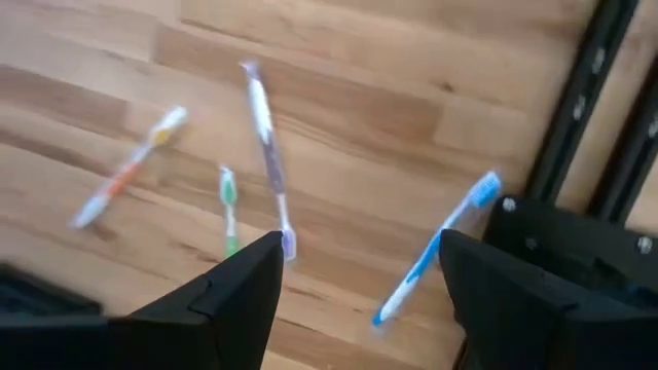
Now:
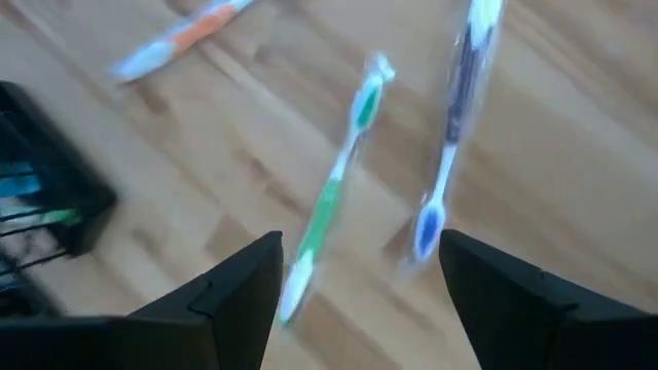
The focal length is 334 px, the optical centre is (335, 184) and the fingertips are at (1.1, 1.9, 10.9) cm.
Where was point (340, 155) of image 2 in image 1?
[227, 222]
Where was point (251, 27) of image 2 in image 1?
[150, 168]
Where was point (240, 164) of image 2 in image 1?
[175, 250]
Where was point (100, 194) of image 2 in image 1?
[87, 308]
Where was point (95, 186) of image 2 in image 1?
[82, 304]
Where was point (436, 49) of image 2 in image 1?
[253, 149]
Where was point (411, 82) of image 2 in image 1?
[248, 169]
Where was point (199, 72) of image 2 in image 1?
[128, 205]
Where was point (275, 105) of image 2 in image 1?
[181, 207]
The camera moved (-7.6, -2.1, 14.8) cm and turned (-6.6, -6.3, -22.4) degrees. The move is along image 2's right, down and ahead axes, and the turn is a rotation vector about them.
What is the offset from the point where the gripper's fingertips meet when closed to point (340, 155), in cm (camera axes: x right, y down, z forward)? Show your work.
Match in image 1: (227, 222)
Lens distortion: small
With the camera's turn undone = (227, 222) rotated by (6.6, 6.3, 22.4) degrees = (267, 148)
Parallax in x = 267 - 340 = -73 px
Pixels from centre = 267 - 335 = -68 px
Depth = (focal length * move right - pixels from centre * move ahead) / parallax = (334 * (-7.6) - (-68) * 14.8) / (-73) = (-2538.4 - (-1006.4)) / (-73) = -1532 / (-73) = 21.0 cm
Right of the camera = (x - centre x) * depth / focal length = (340 - 335) * 21.0 / 334 = 0.3 cm
Down from the camera = (y - centre y) * depth / focal length = (155 - 184) * 21.0 / 334 = -1.8 cm
From the fingertips = (right, down, depth) - fingertips = (0.3, -1.8, 21.0) - (1.1, 1.9, 10.9) = (-0.8, -3.7, 10.1) cm
If I closed now, would that point be between the fingertips? no
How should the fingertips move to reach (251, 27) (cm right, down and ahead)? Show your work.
Match in image 1: (150, 168)
Lens distortion: small
With the camera's turn undone = (150, 168) rotated by (6.6, 6.3, 22.4) degrees = (217, 71)
Parallax in y = 71 - 27 = 44 px
Pixels from centre = 71 - 184 = -113 px
Depth = (focal length * move down - pixels from centre * move ahead) / parallax = (334 * (-2.1) - (-113) * 14.8) / 44 = (-701.4 - (-1672.4)) / 44 = 971 / 44 = 22.1 cm
Right of the camera ~ -5.6 cm
Down from the camera ~ -10.5 cm
From the fingertips = (right, down, depth) - fingertips = (-5.6, -10.5, 22.1) - (1.1, 1.9, 10.9) = (-6.7, -12.4, 11.2) cm
If I closed now, would that point be between the fingertips? no
